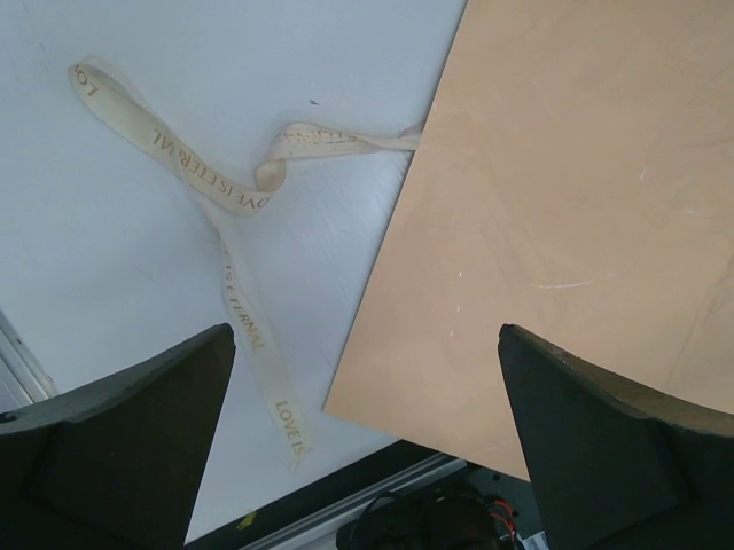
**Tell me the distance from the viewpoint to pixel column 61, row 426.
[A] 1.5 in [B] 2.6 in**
[B] 2.6 in

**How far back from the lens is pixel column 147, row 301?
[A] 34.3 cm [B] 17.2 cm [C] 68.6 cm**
[A] 34.3 cm

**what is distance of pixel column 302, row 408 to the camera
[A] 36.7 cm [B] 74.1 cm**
[A] 36.7 cm

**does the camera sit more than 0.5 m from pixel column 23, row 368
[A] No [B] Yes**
[A] No

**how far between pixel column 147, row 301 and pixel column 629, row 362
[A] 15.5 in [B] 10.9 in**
[A] 15.5 in

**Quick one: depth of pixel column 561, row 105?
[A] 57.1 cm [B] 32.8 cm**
[B] 32.8 cm

